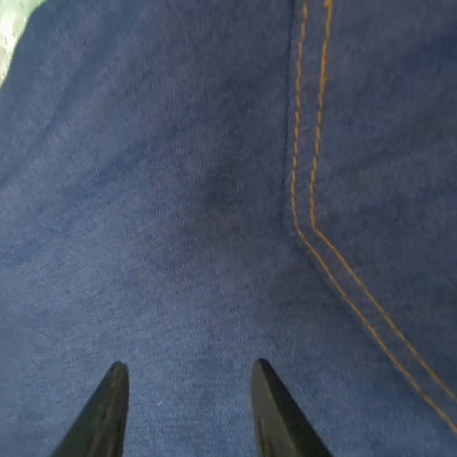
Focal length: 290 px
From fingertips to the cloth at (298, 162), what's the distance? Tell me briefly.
The separation between the fingertips and the cloth at (298, 162) measures 8.1 cm.
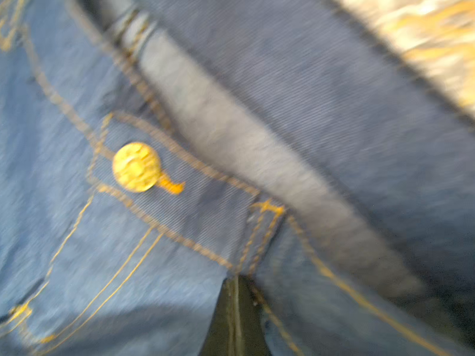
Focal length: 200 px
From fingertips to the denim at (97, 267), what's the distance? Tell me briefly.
The separation between the fingertips and the denim at (97, 267) measures 7.7 cm.
